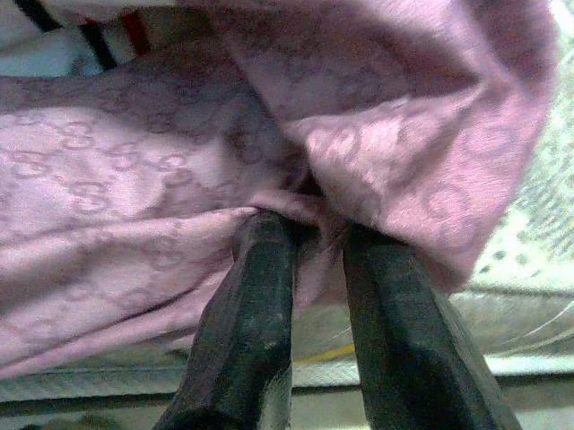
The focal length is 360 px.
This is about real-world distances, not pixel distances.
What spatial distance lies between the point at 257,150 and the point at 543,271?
22.5cm

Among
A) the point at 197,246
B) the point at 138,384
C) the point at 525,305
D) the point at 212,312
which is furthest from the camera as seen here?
the point at 525,305

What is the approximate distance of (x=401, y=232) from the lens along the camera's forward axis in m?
0.071

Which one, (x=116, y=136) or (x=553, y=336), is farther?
(x=553, y=336)

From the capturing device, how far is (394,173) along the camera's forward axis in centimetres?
7.5

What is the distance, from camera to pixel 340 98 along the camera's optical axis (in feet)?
0.281

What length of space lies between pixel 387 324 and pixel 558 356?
31.4cm

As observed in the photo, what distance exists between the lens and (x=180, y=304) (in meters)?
0.105

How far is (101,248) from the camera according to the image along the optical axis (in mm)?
95

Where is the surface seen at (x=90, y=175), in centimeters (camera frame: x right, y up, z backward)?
(-5.7, 1.1, -10.7)

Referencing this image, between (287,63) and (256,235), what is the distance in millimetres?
47

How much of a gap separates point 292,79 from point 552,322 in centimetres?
25.9

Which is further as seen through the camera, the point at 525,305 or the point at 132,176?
the point at 525,305

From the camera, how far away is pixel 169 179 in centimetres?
10.7

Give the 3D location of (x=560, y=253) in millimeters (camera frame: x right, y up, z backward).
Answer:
(191, -28, -250)

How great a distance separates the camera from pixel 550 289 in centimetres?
23.1

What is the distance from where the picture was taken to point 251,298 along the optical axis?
6.1 centimetres

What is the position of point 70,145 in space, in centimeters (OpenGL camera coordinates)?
(-6.5, 2.1, -11.1)

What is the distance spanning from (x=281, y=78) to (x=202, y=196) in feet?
0.132

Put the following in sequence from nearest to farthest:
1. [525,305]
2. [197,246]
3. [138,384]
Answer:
[197,246] < [138,384] < [525,305]

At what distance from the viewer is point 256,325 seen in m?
0.057

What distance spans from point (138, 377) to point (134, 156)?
11.5 cm

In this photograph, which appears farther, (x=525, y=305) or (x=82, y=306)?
(x=525, y=305)
